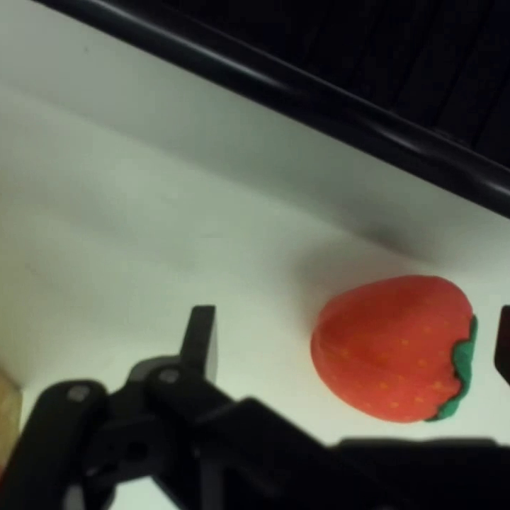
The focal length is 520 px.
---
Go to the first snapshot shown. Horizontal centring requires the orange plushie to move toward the left.
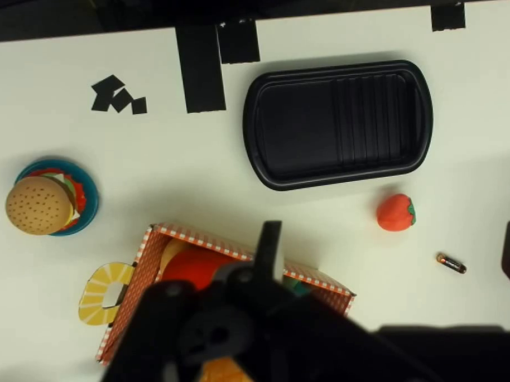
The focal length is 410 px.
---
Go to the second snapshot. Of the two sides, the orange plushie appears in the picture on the right.
